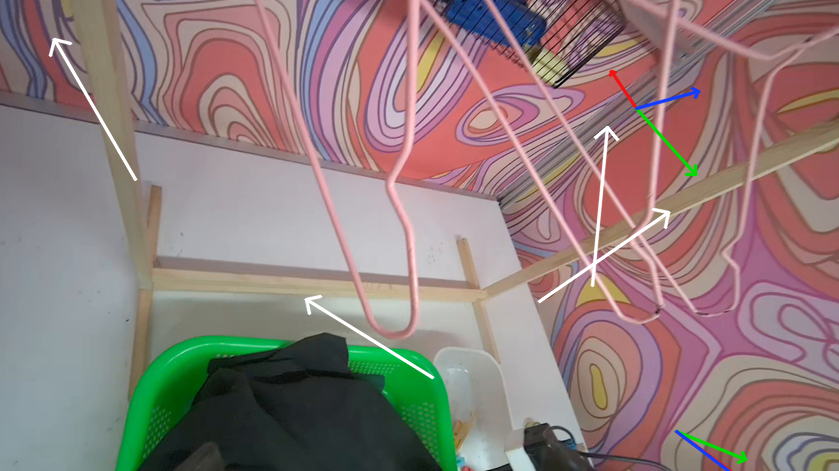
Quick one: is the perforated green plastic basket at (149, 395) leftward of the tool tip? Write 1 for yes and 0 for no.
1
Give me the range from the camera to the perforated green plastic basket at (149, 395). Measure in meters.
Approx. 0.309 m
